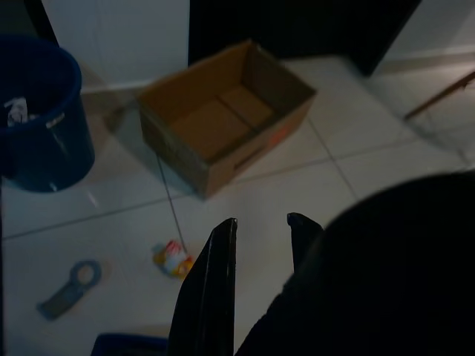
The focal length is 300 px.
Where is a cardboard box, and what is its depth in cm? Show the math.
Position in the image: (226, 107)
Endpoints: (160, 156), (279, 64)
Size in pixels = √((279 − 160)² + (156 − 64)²) = 150 px
Actual size ≈ 48.0 cm
Distance from the camera = focal length × actual size ÷ size in pixels = 300 × 48.0 ÷ 150 = 96.0 cm
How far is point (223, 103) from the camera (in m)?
1.06
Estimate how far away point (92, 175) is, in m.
0.86
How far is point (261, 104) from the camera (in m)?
1.09
